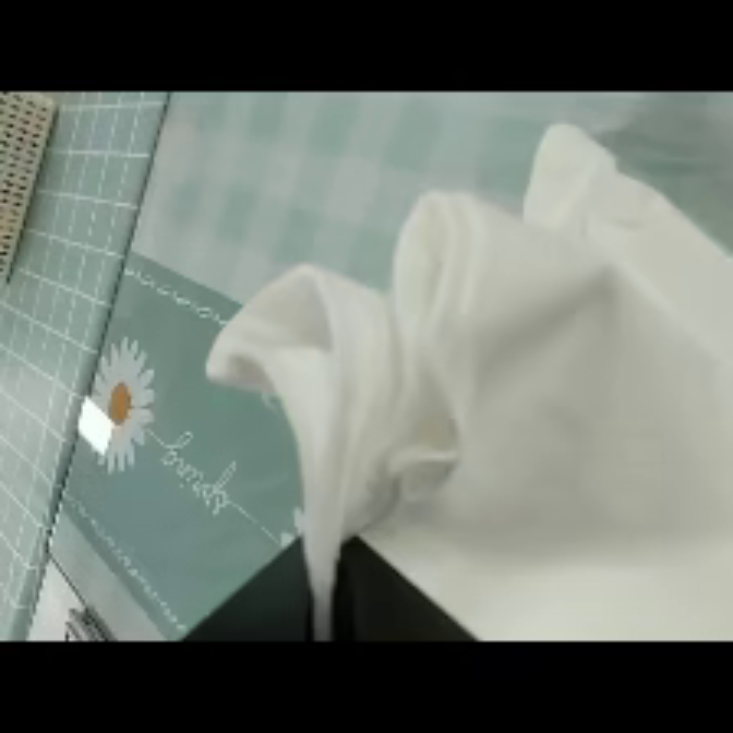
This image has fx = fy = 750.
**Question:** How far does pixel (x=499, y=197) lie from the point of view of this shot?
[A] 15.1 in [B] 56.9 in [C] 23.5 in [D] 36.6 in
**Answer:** [A] 15.1 in

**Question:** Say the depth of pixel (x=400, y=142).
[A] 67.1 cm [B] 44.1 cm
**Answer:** [B] 44.1 cm

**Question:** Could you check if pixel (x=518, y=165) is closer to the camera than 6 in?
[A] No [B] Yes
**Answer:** [A] No

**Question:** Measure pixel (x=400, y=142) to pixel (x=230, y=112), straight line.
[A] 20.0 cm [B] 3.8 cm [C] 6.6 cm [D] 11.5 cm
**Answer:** [A] 20.0 cm

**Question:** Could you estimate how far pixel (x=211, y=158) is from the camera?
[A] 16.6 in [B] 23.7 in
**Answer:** [B] 23.7 in

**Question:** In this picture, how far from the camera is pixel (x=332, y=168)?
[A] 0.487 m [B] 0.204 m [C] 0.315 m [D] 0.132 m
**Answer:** [A] 0.487 m

